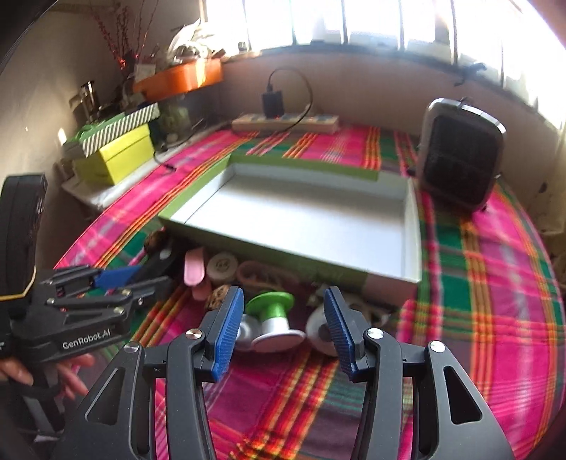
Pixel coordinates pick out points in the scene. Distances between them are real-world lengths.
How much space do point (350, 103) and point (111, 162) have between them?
22.72 inches

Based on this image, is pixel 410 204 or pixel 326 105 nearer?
pixel 410 204

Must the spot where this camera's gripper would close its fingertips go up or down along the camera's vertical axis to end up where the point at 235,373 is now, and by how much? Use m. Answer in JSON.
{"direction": "down", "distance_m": 0.055}

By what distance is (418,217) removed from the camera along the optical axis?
0.704 ft

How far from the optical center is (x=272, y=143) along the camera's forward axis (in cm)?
39.7

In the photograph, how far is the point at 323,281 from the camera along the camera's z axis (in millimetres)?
157

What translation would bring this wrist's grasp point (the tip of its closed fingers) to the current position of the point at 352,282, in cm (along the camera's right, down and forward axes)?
(4.9, -0.4, 1.8)

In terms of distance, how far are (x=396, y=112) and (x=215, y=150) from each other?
1.415ft

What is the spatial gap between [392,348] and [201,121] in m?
0.669

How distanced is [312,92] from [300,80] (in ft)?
0.155

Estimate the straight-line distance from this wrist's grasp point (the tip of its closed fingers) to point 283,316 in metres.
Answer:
0.013

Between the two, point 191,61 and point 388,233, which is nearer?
point 388,233

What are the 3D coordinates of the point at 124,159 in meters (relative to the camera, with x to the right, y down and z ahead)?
(-0.359, -0.177, 0.380)

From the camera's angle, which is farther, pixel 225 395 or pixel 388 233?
pixel 388 233

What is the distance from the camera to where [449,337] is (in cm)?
11.8

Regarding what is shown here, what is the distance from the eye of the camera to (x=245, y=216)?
23.6cm

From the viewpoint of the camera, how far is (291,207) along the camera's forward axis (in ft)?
0.785

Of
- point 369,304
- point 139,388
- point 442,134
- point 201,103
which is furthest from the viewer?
point 201,103

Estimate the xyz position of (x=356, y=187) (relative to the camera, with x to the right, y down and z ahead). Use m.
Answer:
(0.090, -0.060, 0.249)

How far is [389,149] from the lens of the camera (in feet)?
1.160

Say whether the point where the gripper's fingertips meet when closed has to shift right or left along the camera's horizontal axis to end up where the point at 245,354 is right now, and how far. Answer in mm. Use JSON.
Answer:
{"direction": "left", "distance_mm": 26}

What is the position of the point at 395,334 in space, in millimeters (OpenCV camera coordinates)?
(83, 71, 131)

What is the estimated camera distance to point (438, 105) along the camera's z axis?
6.77 inches

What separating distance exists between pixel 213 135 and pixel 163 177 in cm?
21.4

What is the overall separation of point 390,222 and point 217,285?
0.180 metres

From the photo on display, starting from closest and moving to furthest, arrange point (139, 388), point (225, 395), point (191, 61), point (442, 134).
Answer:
1. point (139, 388)
2. point (225, 395)
3. point (442, 134)
4. point (191, 61)

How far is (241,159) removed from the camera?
0.940ft
